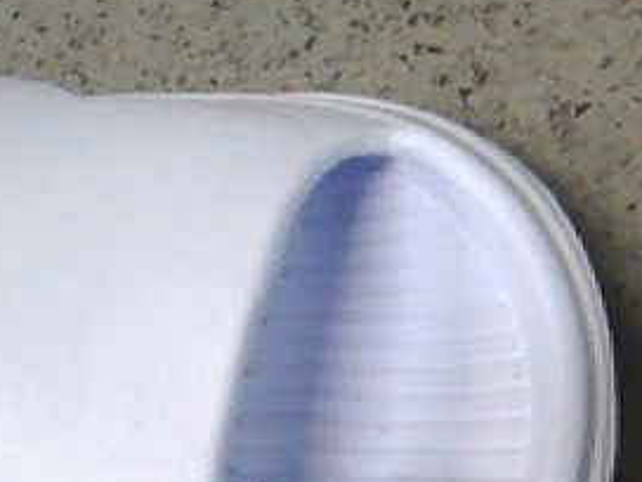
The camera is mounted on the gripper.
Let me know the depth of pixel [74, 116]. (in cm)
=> 19.3
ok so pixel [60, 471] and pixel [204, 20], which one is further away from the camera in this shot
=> pixel [204, 20]
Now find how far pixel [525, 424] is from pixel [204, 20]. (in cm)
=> 12.7
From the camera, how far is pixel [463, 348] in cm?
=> 17.0
